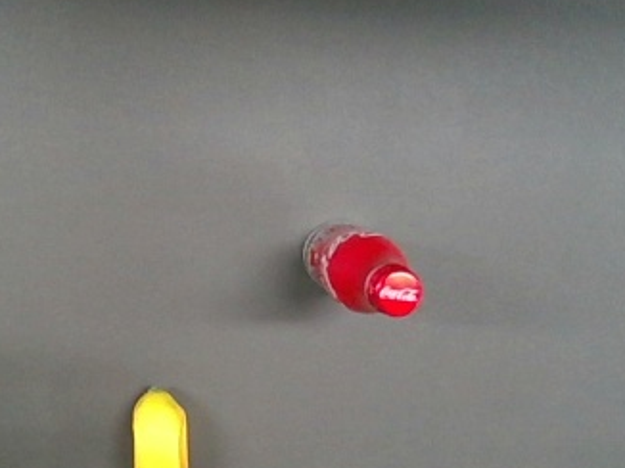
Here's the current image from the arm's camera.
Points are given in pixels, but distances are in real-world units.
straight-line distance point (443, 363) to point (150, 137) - 11.7 inches
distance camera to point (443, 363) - 25.0 inches
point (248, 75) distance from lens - 23.0 inches
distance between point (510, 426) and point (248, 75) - 14.2 inches
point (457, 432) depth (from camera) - 25.4 inches
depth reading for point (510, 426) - 25.6 inches
